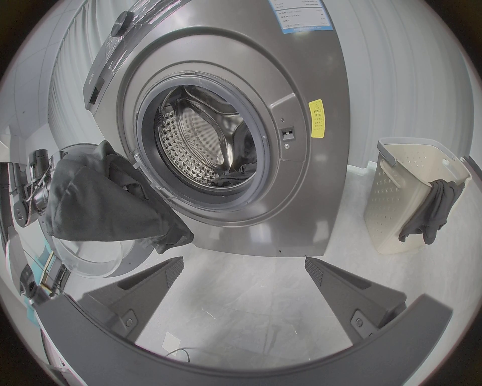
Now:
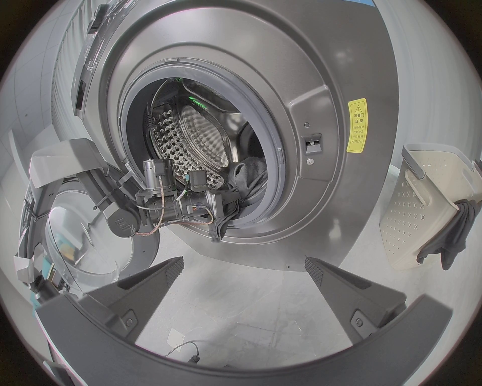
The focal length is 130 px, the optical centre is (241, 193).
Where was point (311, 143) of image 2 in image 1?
[286, 133]
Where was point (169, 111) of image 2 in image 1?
[171, 113]
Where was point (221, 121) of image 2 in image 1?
[218, 122]
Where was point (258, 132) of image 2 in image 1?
[249, 125]
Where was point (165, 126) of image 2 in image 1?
[167, 125]
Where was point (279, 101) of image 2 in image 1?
[262, 103]
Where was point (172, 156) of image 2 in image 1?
[172, 153]
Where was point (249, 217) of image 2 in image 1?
[242, 198]
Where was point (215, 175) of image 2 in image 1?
[211, 172]
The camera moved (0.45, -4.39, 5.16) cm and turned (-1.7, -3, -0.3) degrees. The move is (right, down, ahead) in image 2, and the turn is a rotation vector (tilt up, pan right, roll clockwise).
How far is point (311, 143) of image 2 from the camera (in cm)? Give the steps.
In image 1: (286, 133)
Lens distortion: too large to triangulate
Depth ≈ 12.4 cm
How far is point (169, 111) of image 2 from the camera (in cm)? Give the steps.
In image 1: (171, 113)
Lens distortion: too large to triangulate
Depth ≈ 40.3 cm
